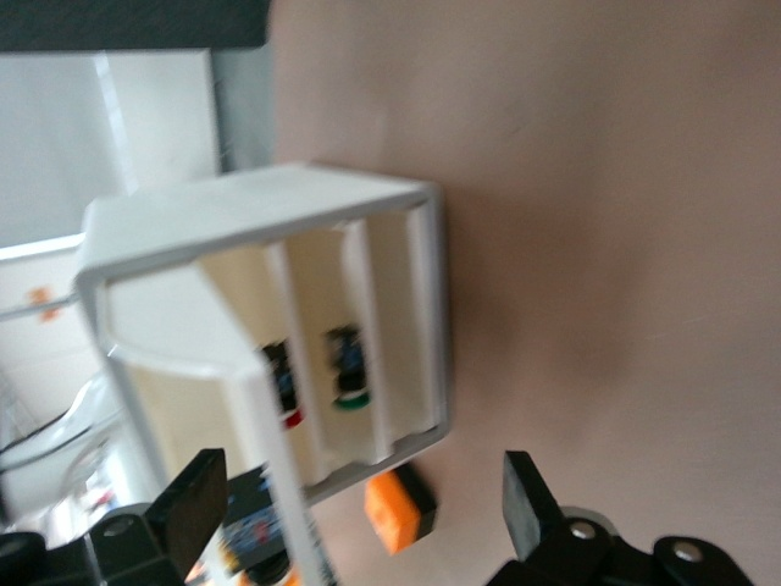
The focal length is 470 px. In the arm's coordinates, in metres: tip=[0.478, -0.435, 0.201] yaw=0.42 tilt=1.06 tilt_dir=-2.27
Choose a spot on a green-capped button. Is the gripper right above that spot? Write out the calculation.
Green-capped button: at (349, 368)
Where the gripper would land: (693, 313)
Gap right in the image ≈ -0.232 m
Gap up in the image ≈ -0.135 m
Image right, in the arm's axes = (cos(yaw), sin(yaw)) = (cos(0.42), sin(0.42)) = (0.913, 0.408)
Image up, in the arm's axes = (-sin(yaw), cos(yaw)) = (-0.408, 0.913)
Move = gap right × image right + gap up × image up = -0.232 × (0.913, 0.408) + (-0.135) × (-0.408, 0.913) = (-0.157, -0.218) m
Target = tip + move = (0.478, -0.435) + (-0.157, -0.218) = (0.321, -0.653) m
Distance to move = √((-0.157)² + (-0.218)²) = 0.269 m
Lined up (within 0.02 m)? 0.269 ≥ 0.02, so no
